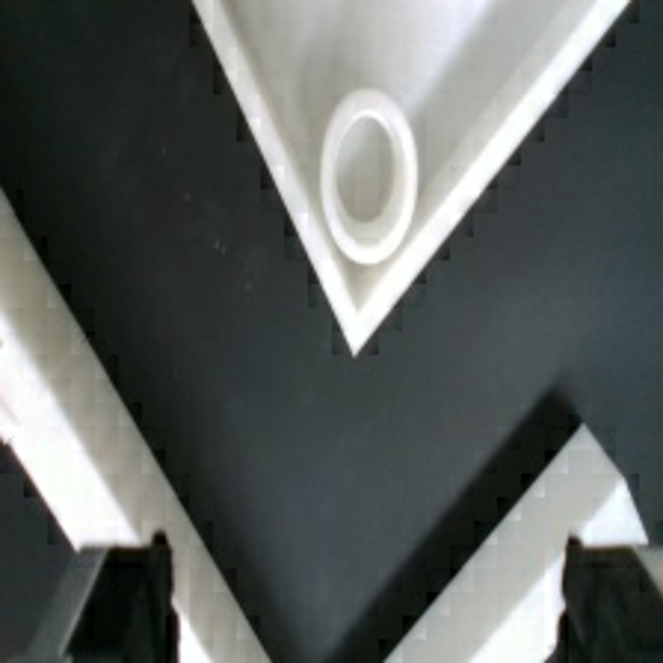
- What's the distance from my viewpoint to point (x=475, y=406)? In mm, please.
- Somewhere near 199 mm.
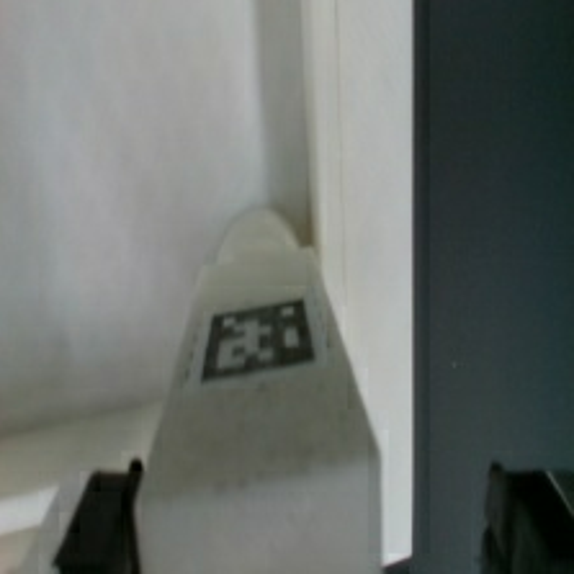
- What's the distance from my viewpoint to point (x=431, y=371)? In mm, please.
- Somewhere near 161 mm.
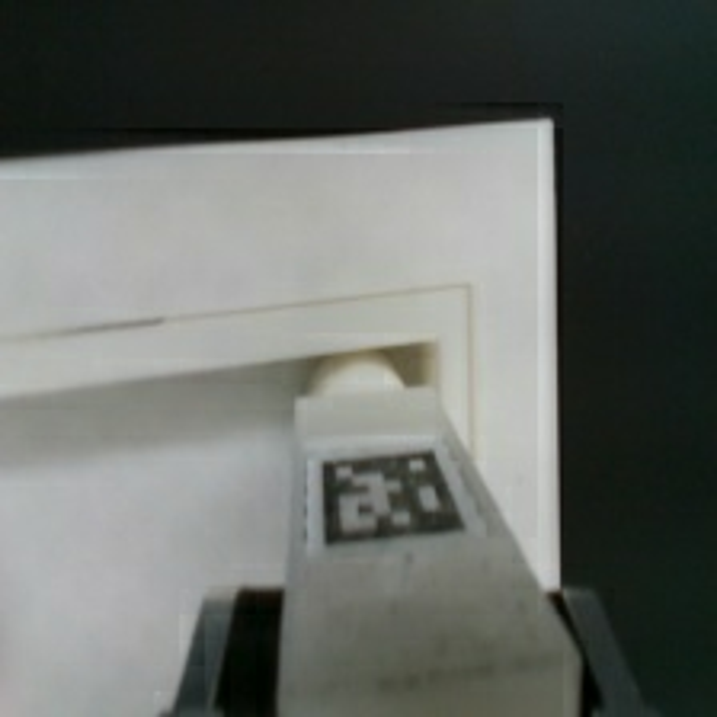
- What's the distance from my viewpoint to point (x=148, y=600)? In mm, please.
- Somewhere near 142 mm.
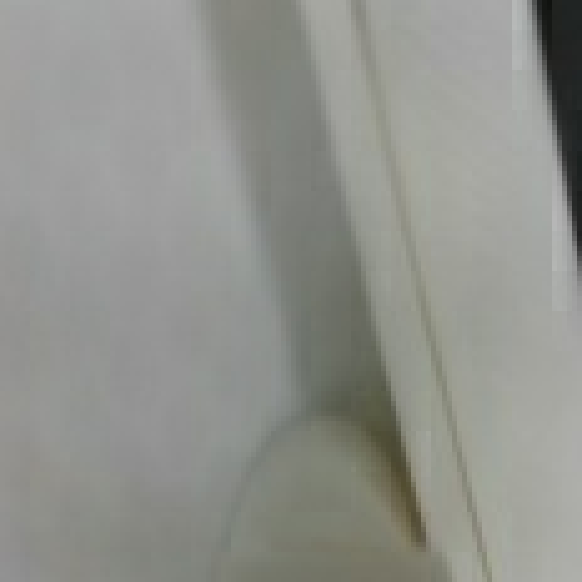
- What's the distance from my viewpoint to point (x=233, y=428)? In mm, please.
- Somewhere near 137 mm.
